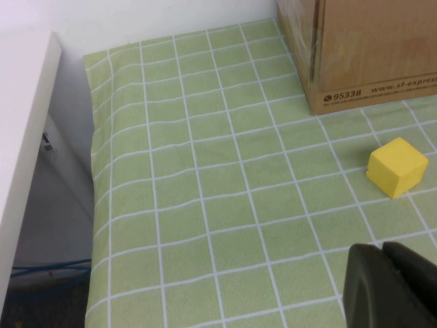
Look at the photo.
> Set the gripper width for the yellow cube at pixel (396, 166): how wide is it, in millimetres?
About 53 millimetres
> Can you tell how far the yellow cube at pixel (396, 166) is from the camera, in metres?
About 0.376 metres
